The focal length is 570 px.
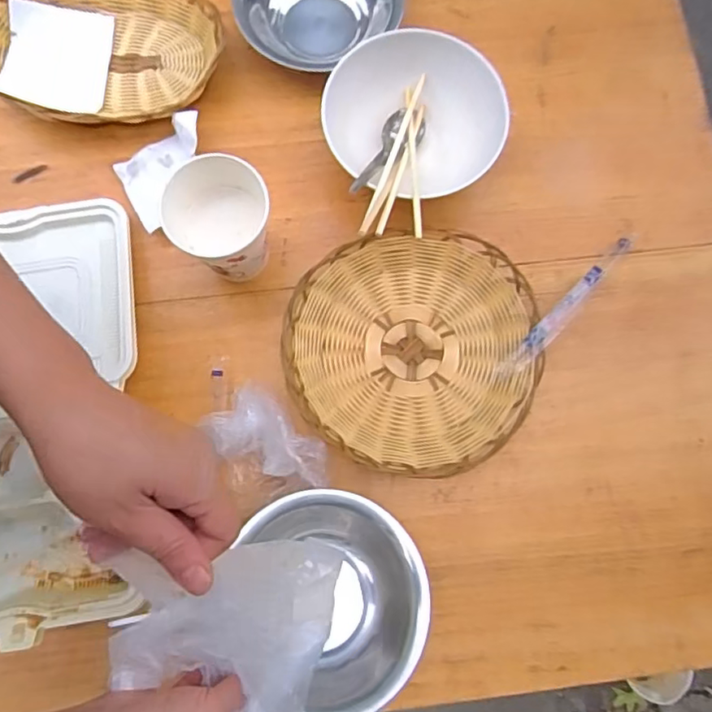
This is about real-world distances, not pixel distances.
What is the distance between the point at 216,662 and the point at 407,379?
274mm

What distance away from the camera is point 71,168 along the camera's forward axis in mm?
578

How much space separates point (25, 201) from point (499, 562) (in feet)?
1.919

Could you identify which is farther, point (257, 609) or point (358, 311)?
point (358, 311)

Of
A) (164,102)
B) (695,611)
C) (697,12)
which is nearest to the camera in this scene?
(695,611)

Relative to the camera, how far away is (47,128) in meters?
0.594

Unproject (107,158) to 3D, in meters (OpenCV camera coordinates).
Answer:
(-0.254, -0.203, 0.579)

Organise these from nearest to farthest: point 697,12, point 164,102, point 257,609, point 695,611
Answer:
point 257,609
point 695,611
point 164,102
point 697,12

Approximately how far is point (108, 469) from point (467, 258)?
1.239ft

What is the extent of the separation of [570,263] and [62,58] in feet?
1.932

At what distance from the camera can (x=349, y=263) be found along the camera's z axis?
1.760ft

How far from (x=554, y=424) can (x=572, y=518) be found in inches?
3.43

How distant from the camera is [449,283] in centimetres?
53.9

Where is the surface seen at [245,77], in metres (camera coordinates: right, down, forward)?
(-0.119, -0.298, 0.606)

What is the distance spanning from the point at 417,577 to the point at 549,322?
254 millimetres

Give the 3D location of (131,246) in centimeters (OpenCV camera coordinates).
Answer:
(-22.4, -10.9, 56.3)

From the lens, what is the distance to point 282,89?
0.608m

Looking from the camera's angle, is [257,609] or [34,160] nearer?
[257,609]

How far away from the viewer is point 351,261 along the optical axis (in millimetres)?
536

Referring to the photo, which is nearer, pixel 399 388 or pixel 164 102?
pixel 399 388

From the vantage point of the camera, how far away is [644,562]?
1.695 feet

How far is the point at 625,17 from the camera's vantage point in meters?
0.622

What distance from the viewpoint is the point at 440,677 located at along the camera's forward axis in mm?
491
